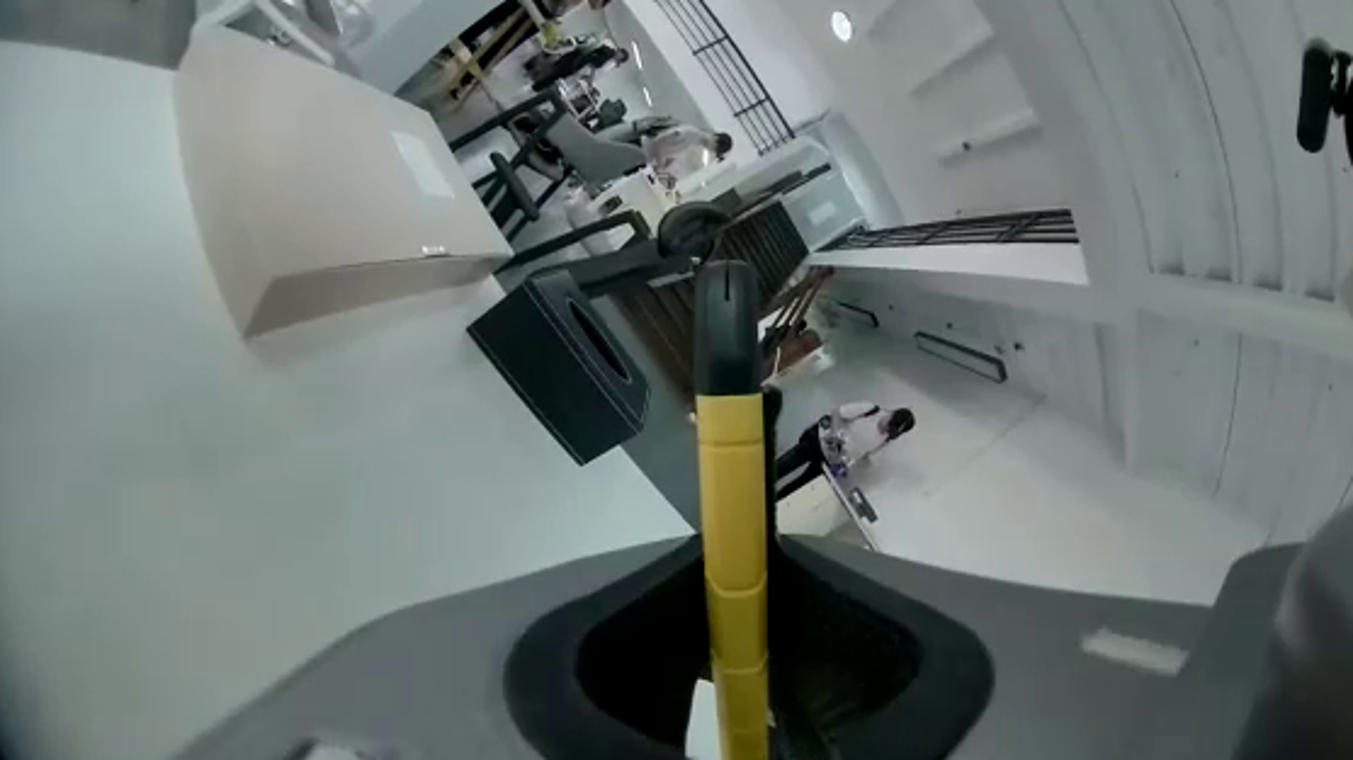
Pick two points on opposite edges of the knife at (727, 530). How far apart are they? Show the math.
Physical size: about 1.4 cm
Edge pixels: (700, 531), (766, 529)
Size in the image = sqrt((766 - 700)^2 + (531 - 529)^2) = 66 px
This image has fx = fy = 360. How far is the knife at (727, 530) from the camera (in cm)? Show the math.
Depth = focal length * physical size / size in the image = 360 * 1.4 / 66 = 7.6 cm
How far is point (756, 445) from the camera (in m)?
0.08
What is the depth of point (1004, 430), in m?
2.52
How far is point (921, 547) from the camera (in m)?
2.19
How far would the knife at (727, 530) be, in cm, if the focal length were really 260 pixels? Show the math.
Depth = focal length * physical size / size in the image = 260 * 1.4 / 66 = 5.5 cm
